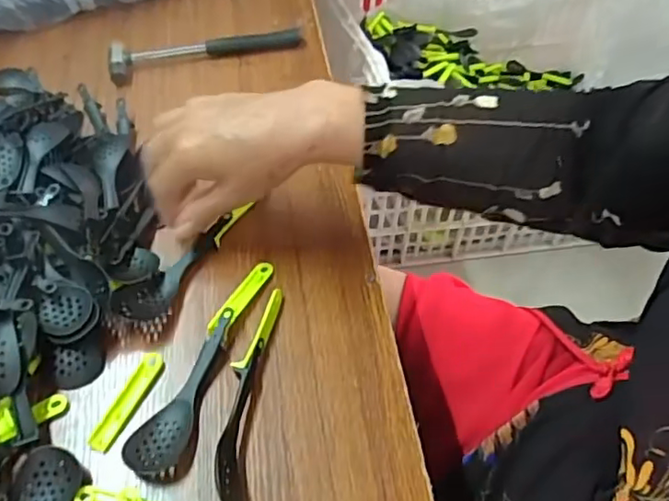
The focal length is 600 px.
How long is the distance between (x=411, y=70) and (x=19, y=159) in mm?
998

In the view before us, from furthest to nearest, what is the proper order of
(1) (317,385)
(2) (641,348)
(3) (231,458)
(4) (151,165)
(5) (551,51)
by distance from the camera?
(5) (551,51) → (4) (151,165) → (1) (317,385) → (3) (231,458) → (2) (641,348)

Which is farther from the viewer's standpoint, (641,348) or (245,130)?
(245,130)

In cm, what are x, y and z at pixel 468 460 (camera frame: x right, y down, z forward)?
(11.4, 17.9, 50.0)

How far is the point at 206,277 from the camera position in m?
0.484

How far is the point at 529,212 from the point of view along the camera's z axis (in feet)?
1.466

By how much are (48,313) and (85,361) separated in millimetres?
47

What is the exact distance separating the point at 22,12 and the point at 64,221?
0.342 m

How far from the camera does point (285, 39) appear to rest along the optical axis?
0.669 meters

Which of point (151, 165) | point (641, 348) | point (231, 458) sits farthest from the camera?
point (151, 165)

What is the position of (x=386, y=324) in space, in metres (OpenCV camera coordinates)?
(0.039, 0.058, 0.461)

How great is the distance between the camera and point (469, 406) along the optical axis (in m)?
0.535

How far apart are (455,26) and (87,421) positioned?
130.7 centimetres

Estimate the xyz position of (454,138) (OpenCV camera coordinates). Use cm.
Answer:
(8.2, -7.6, 41.9)

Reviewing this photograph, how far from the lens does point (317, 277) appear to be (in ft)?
1.587

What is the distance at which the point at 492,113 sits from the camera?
0.418 metres

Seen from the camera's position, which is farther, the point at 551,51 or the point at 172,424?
the point at 551,51

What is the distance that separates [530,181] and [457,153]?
5.5 cm

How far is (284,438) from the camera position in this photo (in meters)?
0.403

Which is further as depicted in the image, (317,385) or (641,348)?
(317,385)

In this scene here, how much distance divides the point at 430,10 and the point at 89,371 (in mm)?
1275

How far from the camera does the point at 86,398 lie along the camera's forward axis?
1.384ft

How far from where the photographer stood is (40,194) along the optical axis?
1.627 feet
